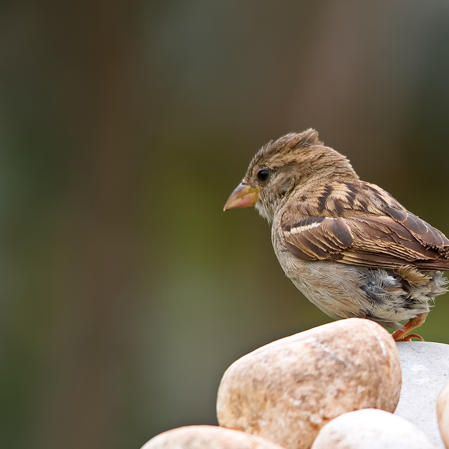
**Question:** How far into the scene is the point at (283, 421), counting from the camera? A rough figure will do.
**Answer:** 29cm.

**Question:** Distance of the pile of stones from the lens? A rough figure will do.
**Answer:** 27cm.

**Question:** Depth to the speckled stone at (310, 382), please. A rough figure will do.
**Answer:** 29cm.

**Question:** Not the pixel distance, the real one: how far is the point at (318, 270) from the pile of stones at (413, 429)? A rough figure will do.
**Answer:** 12cm.

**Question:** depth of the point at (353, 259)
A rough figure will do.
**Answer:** 38cm.

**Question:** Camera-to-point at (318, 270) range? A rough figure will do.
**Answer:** 39cm.

